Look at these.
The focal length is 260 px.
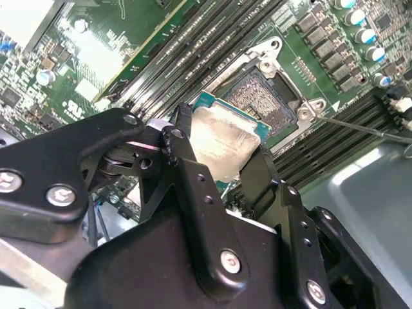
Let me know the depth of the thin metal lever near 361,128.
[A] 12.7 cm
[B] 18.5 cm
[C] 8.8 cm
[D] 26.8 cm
B
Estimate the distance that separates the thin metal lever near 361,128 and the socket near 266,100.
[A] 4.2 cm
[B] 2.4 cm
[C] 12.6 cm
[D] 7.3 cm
D
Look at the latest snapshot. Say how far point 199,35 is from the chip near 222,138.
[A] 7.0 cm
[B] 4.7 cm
A
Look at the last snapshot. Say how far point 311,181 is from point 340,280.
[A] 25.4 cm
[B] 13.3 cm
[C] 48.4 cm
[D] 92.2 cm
B
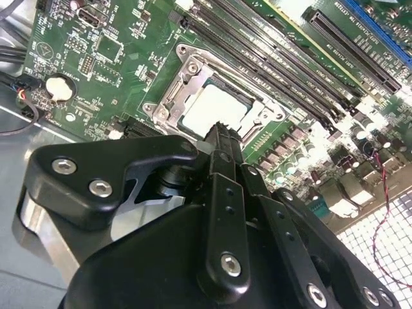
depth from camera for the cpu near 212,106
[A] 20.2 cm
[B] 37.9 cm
A
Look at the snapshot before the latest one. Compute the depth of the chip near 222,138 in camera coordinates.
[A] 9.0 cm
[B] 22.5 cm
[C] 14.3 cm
C
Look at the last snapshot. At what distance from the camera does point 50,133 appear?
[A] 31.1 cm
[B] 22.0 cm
B
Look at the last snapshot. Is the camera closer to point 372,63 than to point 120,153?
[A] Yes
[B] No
B
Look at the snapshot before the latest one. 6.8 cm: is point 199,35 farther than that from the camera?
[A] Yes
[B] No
A
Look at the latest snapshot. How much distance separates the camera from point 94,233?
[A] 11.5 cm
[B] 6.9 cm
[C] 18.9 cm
B
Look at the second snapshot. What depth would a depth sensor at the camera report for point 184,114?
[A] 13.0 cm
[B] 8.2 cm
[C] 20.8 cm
C
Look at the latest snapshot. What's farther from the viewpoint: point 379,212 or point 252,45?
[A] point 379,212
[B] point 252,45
A
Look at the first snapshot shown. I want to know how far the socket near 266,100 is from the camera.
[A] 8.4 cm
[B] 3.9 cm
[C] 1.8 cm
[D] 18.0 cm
D
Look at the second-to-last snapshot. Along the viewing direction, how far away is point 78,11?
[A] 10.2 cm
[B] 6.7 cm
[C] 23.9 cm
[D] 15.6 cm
D
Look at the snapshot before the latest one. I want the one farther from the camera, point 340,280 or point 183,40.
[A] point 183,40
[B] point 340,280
A
